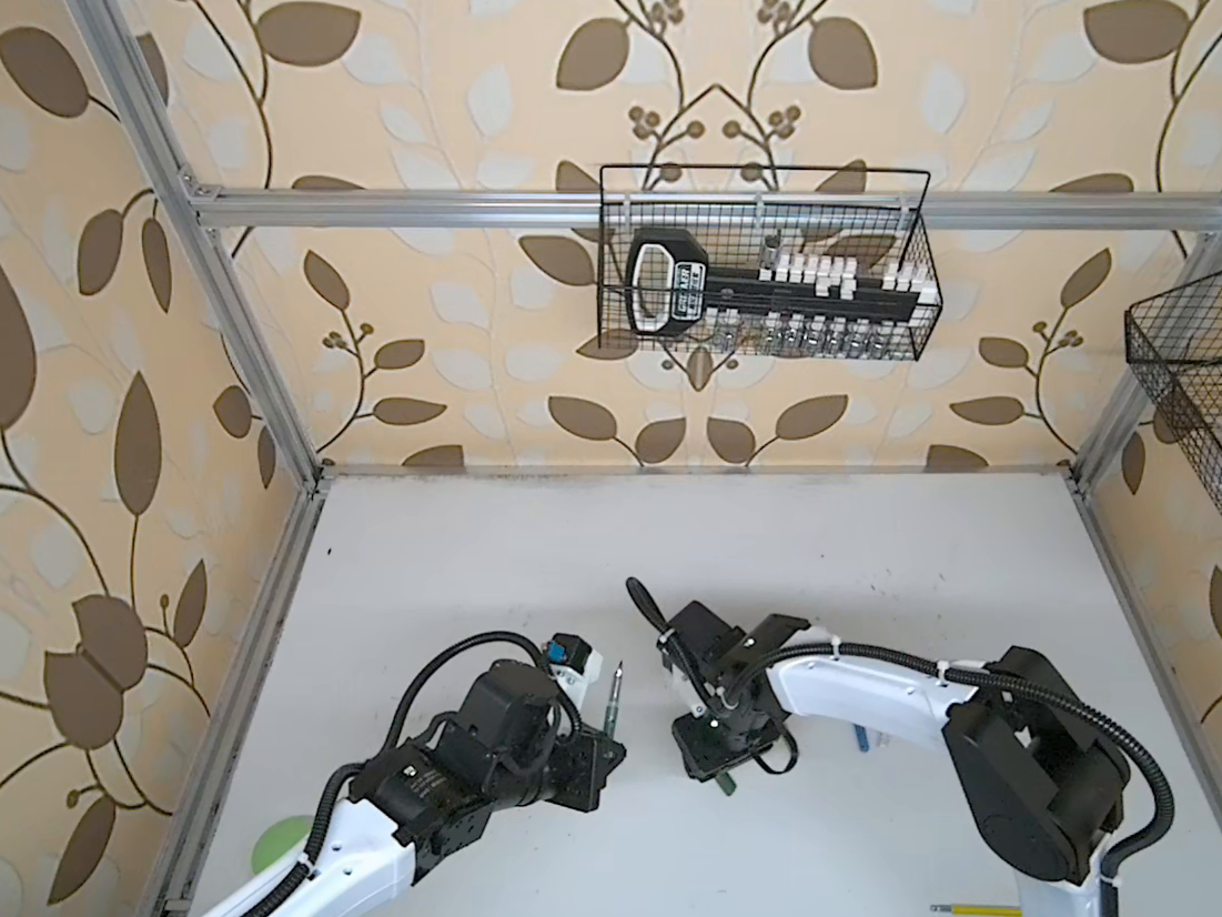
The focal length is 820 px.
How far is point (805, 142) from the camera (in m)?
0.885
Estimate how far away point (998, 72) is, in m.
0.835
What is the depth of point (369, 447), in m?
1.234
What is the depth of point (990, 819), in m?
0.523
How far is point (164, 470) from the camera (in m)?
0.918
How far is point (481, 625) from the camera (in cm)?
105.5
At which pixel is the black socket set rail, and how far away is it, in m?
(778, 303), 0.858 m
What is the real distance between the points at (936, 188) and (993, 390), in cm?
32.8
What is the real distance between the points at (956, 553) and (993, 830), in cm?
66.2
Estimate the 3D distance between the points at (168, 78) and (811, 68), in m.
0.665
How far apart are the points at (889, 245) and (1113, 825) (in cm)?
68.8
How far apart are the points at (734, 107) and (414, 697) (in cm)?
68.0
